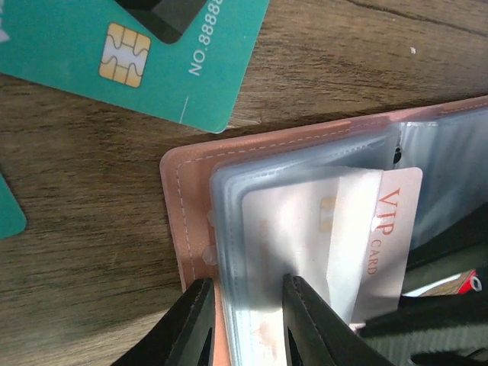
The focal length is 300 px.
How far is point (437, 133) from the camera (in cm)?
10.2
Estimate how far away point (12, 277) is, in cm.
7.1
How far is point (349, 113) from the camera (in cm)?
9.6
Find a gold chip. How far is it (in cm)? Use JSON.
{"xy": [124, 61], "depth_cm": 6.3}
